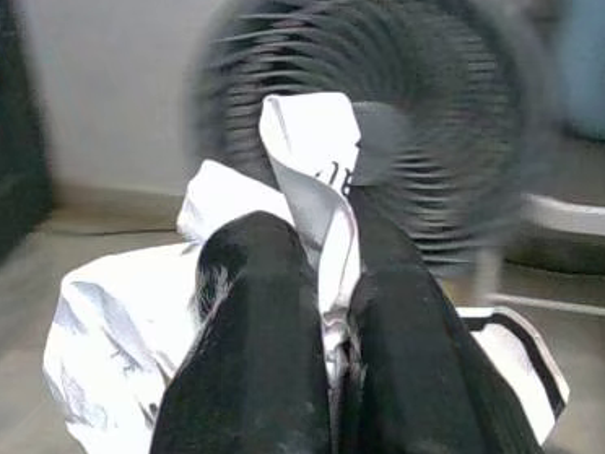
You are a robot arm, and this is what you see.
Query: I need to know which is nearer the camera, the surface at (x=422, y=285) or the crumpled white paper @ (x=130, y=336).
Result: surface at (x=422, y=285)
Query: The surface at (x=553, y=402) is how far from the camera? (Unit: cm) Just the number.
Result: 9.8
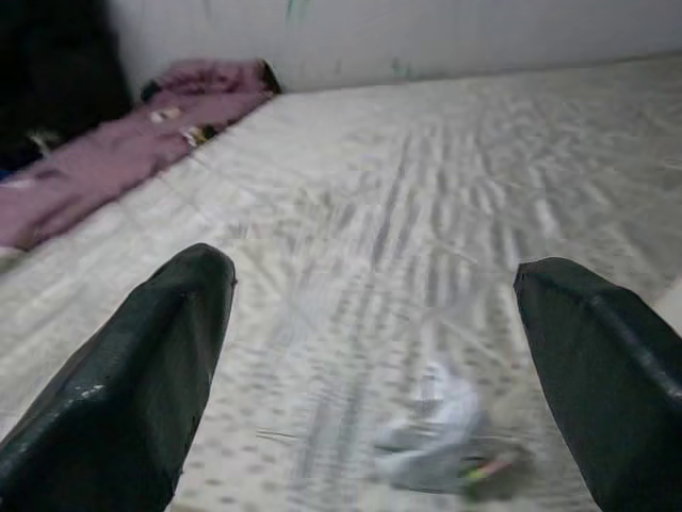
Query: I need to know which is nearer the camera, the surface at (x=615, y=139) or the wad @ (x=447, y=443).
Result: wad @ (x=447, y=443)
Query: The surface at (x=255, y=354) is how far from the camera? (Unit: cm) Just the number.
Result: 40.5
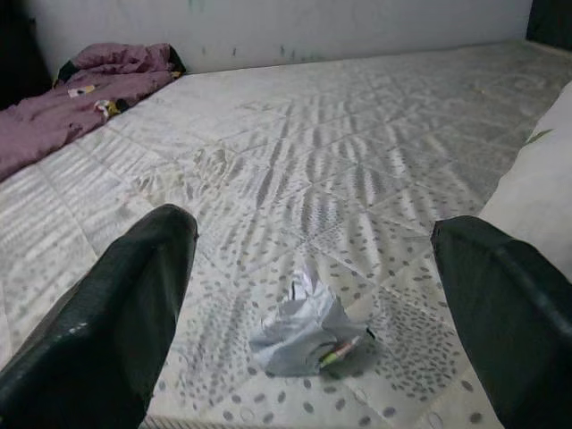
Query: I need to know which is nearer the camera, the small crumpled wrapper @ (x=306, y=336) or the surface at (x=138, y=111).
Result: small crumpled wrapper @ (x=306, y=336)
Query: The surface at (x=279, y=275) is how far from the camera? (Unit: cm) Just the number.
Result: 37.8
